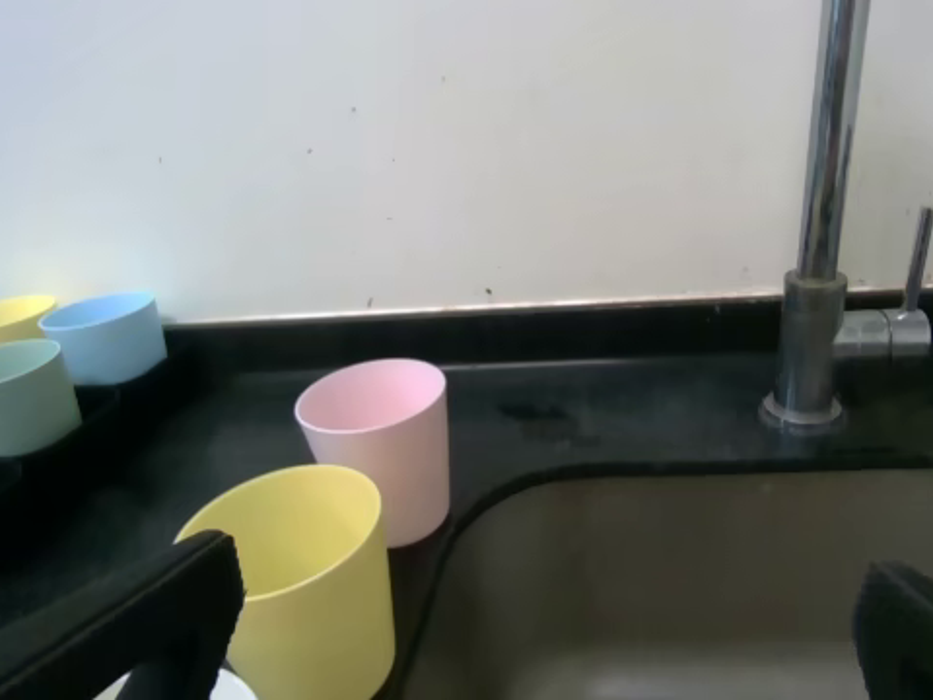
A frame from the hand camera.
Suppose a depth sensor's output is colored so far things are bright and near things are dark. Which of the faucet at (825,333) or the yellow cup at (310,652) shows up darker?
The yellow cup.
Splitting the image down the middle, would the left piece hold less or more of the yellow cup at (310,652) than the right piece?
More.
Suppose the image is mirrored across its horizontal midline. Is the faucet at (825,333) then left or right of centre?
Right.
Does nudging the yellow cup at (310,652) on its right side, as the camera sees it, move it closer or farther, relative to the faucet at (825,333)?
Farther.
